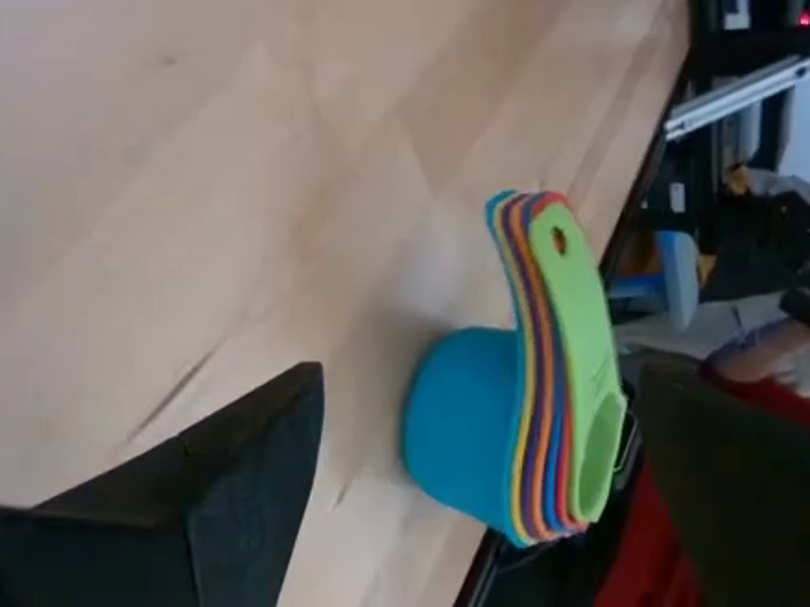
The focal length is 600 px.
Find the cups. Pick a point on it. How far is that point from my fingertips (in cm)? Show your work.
Where the fingertips would meet: at (477, 386), depth: about 11.0 cm
Cups: at (537, 403), depth: about 21.5 cm
Forward = object depth - fingertip depth = 21.5 - 11.0 = 10.5 cm
Right of the fingertips: about 3.1 cm
Down from the fingertips: about 2.4 cm
Total distance = sqrt(forward^2 + right^2 + down^2) = sqrt(10.5^2 + 3.1^2 + 2.4^2) = 11.2 cm
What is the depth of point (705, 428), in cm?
8.4
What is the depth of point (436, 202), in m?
0.252
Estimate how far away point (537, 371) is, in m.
0.214
